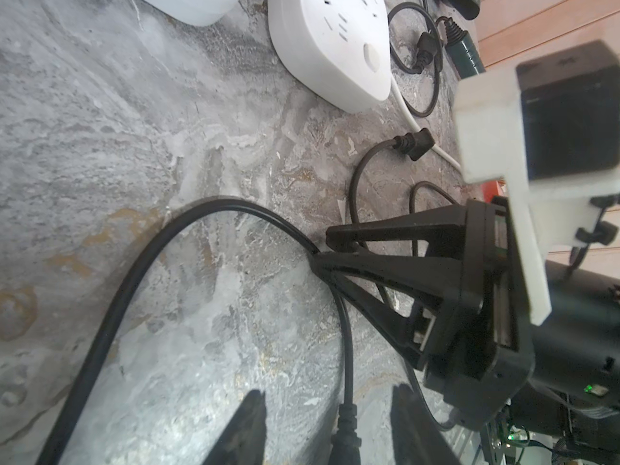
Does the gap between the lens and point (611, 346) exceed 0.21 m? No
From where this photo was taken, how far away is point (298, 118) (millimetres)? The depth is 194 mm.
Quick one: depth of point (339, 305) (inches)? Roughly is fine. Approximately 8 in.
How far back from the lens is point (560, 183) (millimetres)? I'd estimate 94 mm.
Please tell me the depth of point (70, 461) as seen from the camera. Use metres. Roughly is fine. Approximately 0.10 m.
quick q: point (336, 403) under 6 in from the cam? No
